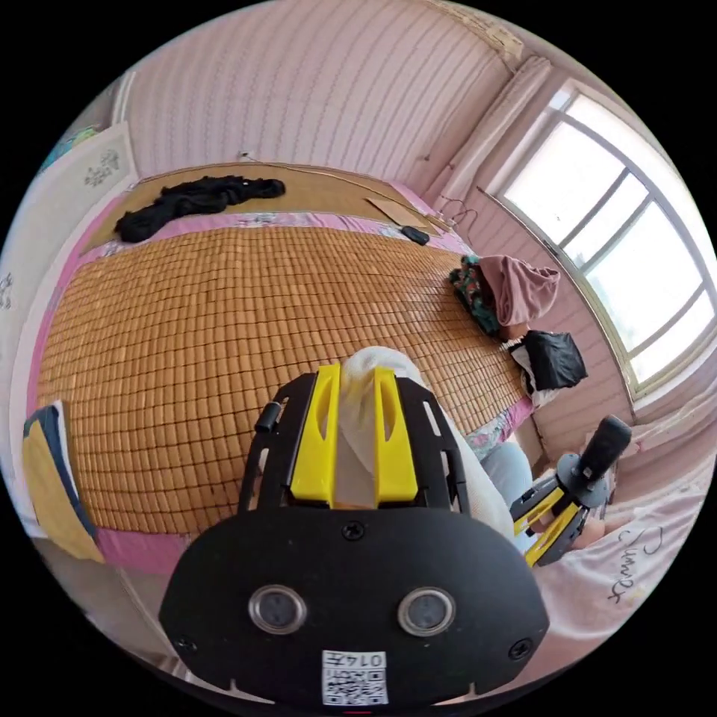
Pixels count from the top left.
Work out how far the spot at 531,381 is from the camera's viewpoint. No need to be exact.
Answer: approx. 0.76 m
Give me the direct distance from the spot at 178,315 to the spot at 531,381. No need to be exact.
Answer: approx. 1.30 m
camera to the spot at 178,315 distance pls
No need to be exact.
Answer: approx. 0.42 m
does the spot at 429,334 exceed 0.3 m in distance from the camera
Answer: yep
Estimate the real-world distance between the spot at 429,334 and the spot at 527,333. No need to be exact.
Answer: approx. 0.55 m
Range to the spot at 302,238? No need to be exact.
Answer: approx. 0.72 m
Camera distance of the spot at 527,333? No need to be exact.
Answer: approx. 0.80 m
